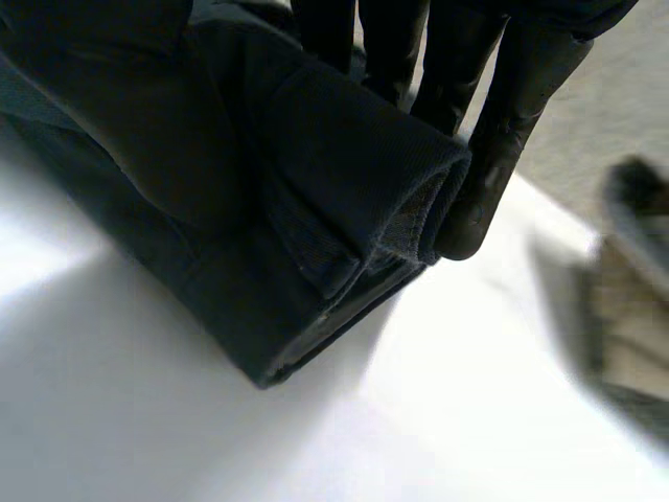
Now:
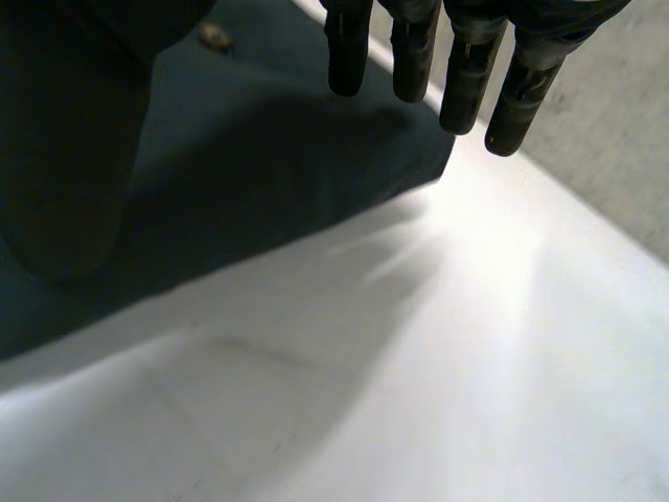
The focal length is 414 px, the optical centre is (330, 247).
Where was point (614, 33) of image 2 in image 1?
out of view
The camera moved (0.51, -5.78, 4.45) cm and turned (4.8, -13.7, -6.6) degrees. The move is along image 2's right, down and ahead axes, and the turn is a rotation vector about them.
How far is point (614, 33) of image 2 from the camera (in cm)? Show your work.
In image 1: out of view, so can't triangulate
Depth ≈ 45.6 cm
